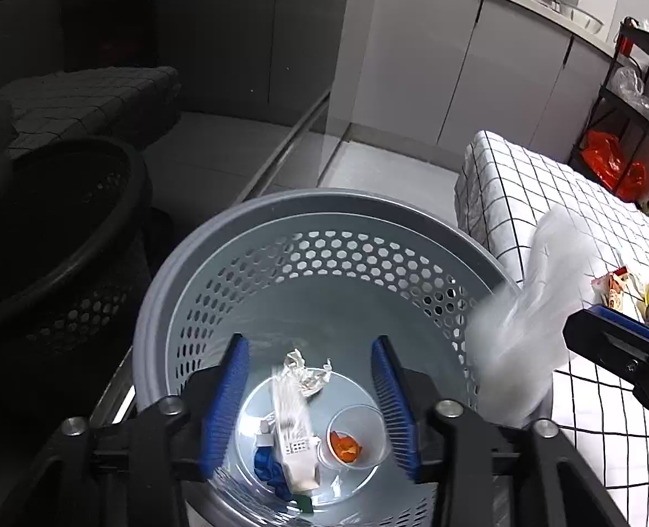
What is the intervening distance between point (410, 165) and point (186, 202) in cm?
113.8

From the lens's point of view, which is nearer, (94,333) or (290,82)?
(94,333)

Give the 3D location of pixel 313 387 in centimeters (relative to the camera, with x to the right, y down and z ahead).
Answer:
(-1.2, 15.0, 39.0)

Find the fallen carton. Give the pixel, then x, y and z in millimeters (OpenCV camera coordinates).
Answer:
(294, 426), at (-32, 183, 345)

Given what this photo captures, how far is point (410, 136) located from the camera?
1234 millimetres

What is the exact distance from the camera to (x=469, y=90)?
40.66 inches

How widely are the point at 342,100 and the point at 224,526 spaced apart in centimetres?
99.1

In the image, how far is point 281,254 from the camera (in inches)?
11.40

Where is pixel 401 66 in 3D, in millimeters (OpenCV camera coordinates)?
(283, -708, 1043)

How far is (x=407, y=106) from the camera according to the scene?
1152 millimetres

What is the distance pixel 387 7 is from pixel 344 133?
51.1cm

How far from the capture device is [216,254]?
230 millimetres

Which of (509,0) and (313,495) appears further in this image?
(509,0)

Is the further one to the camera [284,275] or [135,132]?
[284,275]

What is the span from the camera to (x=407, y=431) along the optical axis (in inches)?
3.04

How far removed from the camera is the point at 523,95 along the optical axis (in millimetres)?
969

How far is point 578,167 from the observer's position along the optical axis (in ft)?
3.14

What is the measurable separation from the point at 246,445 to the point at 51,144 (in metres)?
0.36
